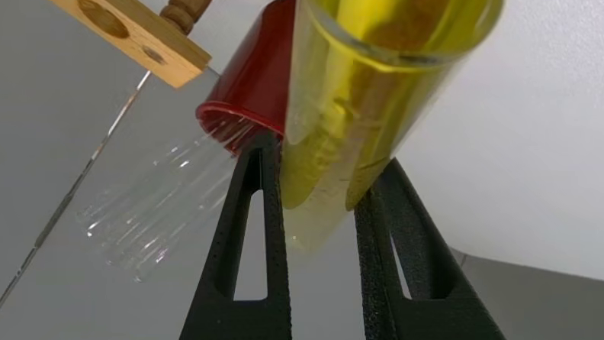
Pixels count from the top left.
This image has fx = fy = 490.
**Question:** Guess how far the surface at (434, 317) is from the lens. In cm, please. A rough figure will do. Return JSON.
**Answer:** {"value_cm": 8}

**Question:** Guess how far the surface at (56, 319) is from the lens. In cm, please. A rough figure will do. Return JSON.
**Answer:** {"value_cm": 37}

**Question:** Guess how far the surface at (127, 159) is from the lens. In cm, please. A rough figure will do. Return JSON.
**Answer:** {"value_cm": 40}

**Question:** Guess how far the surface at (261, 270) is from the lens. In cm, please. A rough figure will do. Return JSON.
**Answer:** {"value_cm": 46}

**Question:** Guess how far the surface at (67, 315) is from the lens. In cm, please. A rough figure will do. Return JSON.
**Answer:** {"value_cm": 38}

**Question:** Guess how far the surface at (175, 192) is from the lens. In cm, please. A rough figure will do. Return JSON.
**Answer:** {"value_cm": 42}

